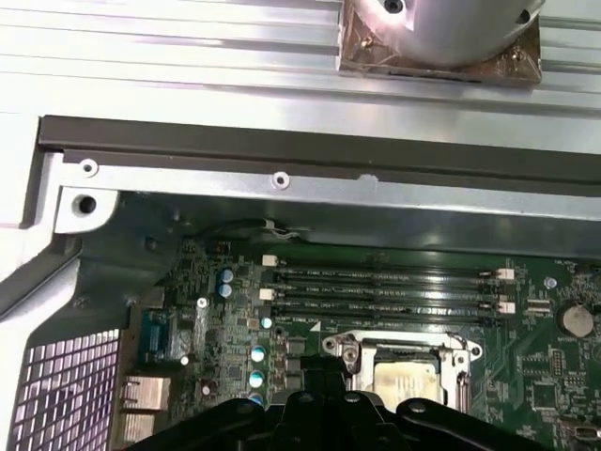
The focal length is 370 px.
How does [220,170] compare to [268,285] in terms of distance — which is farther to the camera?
[268,285]

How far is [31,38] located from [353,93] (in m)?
0.25

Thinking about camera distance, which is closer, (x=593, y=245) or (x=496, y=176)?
(x=496, y=176)

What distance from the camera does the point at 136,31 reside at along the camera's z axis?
11.09 inches

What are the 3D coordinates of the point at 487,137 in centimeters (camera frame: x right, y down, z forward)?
(14.8, -7.3, 29.1)

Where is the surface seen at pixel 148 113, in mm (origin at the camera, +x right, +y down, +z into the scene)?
(-110, -84, 267)

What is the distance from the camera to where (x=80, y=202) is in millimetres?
99

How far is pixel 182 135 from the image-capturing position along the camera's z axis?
0.10 m

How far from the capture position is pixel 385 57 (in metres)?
0.29

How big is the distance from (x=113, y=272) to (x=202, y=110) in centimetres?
17.0

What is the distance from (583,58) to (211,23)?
0.995ft

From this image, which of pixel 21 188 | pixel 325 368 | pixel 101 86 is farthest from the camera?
pixel 101 86

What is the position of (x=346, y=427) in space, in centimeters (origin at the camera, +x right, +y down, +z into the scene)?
(1.2, 5.4, 10.1)

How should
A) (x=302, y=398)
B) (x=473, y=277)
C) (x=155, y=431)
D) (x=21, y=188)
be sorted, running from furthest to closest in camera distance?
(x=473, y=277), (x=155, y=431), (x=302, y=398), (x=21, y=188)

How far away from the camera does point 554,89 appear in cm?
29.8

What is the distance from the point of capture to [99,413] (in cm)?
18.1

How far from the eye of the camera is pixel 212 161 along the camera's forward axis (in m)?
0.10

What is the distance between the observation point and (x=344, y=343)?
23.7 centimetres

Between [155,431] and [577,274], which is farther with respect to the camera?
[577,274]

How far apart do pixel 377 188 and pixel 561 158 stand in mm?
52

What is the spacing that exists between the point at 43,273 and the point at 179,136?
5.4 centimetres

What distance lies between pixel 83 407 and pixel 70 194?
11.9cm

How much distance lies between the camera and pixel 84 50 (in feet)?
0.91
